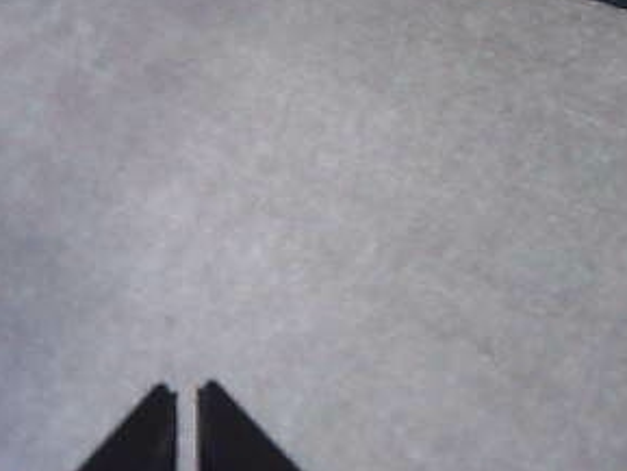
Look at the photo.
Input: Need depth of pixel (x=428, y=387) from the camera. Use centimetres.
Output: 30.2 cm
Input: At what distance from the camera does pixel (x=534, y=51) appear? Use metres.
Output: 0.311 m
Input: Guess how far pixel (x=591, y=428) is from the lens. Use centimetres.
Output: 29.0 cm
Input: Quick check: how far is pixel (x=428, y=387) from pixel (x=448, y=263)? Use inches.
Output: 1.5 in
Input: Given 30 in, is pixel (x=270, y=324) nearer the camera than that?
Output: yes
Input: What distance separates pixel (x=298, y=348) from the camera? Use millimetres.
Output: 313 mm
